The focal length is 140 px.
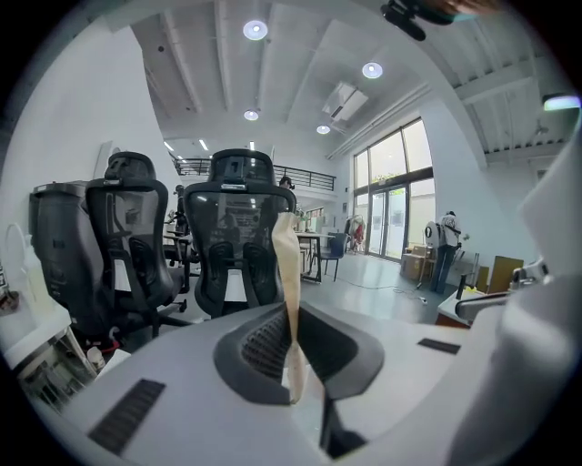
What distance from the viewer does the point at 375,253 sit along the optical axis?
4.264 m

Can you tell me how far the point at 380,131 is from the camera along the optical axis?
3544 millimetres

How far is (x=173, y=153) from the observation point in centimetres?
430.4

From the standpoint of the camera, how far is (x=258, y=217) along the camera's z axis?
58.4cm

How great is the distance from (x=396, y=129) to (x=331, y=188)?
11.811ft

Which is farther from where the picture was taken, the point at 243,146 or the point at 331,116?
the point at 243,146

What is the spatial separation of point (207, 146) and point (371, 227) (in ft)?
23.613

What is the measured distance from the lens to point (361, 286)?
199.4 cm

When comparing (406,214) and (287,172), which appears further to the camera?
(287,172)

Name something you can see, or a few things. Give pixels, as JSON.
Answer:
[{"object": "handle", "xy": [286, 274]}]

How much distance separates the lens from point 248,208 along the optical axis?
563 mm

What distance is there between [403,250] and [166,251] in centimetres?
501.6

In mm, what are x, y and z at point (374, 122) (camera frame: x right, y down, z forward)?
(2778, -3757, 3427)

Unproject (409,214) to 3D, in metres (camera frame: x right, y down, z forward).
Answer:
(3.324, -0.554, 3.138)

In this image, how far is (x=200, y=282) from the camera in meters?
0.608

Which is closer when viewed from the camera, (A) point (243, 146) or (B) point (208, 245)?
(B) point (208, 245)

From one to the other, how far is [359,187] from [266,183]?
557.6 centimetres

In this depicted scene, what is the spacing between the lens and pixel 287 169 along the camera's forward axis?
5612 millimetres
